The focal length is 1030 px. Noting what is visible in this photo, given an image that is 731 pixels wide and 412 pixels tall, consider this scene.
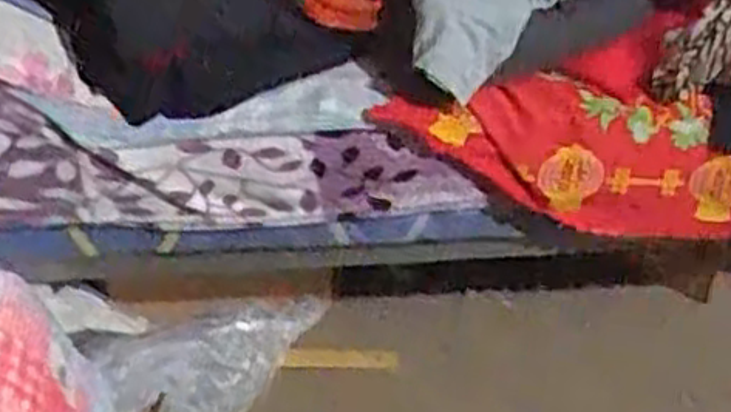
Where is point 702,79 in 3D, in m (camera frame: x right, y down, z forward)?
(0.354, -0.133, 1.060)

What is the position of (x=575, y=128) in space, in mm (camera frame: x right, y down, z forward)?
(215, -79, 1042)

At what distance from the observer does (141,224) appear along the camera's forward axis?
1034 millimetres

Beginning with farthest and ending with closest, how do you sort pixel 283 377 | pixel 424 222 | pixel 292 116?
1. pixel 283 377
2. pixel 424 222
3. pixel 292 116

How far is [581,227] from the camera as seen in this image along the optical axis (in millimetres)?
1090

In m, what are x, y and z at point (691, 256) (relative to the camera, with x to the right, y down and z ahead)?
(0.446, 0.070, 1.388)

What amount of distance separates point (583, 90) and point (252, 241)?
386 millimetres

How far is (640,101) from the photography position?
3.515ft

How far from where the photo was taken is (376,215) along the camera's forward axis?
107.4cm

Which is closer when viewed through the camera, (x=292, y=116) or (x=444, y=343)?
(x=292, y=116)

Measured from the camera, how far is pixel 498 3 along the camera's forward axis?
1005 millimetres

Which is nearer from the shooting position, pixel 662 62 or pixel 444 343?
pixel 662 62

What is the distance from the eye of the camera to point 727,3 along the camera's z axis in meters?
1.042

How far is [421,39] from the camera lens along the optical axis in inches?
40.07

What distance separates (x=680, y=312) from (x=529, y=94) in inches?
20.98

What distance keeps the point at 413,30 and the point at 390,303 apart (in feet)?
1.428

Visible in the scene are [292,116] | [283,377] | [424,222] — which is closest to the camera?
[292,116]

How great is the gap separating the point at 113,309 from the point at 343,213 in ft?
0.937

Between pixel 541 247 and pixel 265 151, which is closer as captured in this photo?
pixel 265 151

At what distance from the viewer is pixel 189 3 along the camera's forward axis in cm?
98.7

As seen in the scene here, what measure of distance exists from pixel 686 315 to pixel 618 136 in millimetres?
487

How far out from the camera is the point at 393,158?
1.047 meters

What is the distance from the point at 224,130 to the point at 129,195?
0.115 m
